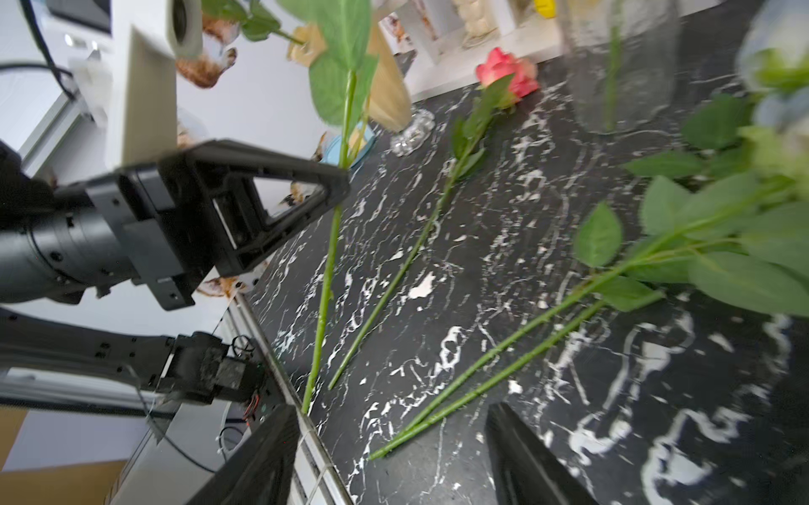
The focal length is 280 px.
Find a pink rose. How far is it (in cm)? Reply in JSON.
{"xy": [504, 64], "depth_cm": 36.8}
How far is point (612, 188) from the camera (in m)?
0.267
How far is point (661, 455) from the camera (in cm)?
17.8
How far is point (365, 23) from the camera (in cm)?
15.5
